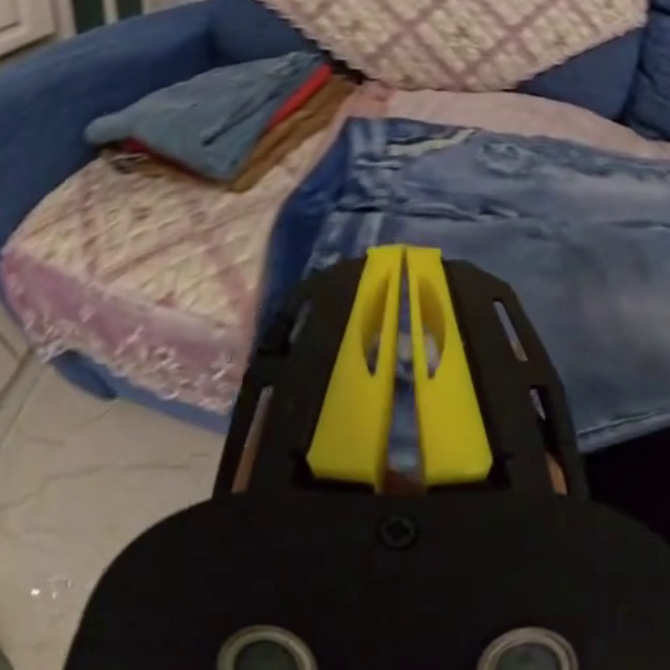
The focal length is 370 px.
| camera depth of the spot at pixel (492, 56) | 0.664 m |
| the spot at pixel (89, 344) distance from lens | 0.571 m |
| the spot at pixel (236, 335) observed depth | 0.422 m |
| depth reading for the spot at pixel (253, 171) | 0.592 m |
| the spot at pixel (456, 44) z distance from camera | 0.671 m |
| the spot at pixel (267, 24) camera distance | 0.756 m |
